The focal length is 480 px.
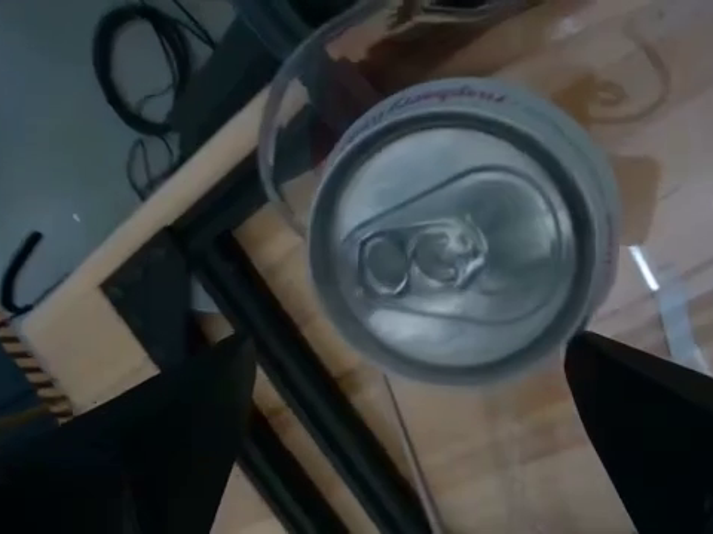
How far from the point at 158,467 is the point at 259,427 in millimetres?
222

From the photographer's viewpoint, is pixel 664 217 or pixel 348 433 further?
pixel 348 433

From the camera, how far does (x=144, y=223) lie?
0.857ft

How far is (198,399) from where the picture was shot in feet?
0.258

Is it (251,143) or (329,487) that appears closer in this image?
(251,143)

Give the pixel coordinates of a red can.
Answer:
(455, 236)

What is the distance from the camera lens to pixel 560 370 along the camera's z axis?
8.61 inches

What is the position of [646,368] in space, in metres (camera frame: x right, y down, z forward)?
(0.051, 0.018, 0.083)

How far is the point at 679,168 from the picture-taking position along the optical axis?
0.598ft

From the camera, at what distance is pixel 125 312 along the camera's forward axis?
266mm

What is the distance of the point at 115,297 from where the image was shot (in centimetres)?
26.6

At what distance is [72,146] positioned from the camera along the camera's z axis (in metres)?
1.266

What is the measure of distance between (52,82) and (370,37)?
4.448ft

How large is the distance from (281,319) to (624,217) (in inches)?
6.62

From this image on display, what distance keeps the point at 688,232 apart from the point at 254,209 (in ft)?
0.620

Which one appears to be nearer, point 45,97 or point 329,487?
point 329,487

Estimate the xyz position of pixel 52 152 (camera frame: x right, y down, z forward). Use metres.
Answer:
(-0.817, -0.310, 1.295)

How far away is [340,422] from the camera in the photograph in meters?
0.255
